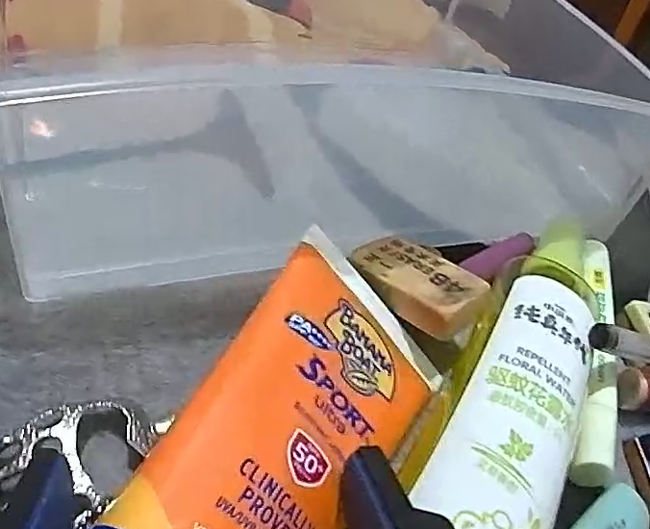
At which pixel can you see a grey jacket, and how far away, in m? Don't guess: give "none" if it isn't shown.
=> none
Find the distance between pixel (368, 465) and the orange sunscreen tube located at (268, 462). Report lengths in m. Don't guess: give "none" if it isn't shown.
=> 0.020 metres
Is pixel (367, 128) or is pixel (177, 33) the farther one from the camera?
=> pixel (177, 33)
